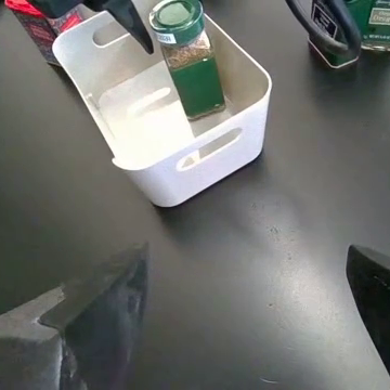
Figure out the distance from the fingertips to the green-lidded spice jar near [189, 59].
It's 24.5 centimetres.
